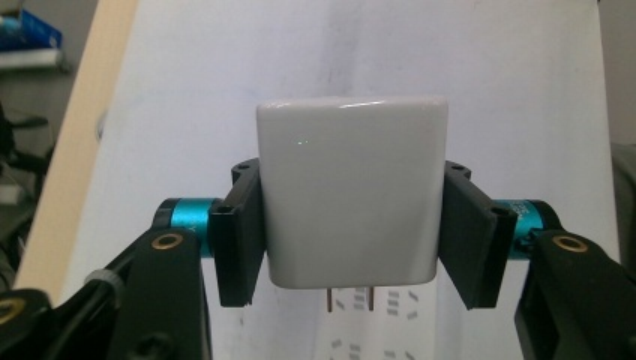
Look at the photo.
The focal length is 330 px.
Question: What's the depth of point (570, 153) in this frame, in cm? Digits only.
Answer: 27

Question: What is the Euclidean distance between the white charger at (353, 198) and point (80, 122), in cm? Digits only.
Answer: 44

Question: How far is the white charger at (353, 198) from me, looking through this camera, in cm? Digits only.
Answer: 8

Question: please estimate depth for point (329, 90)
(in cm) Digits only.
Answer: 33

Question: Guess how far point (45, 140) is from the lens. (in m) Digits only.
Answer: 1.44

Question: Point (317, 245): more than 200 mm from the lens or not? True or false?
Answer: False

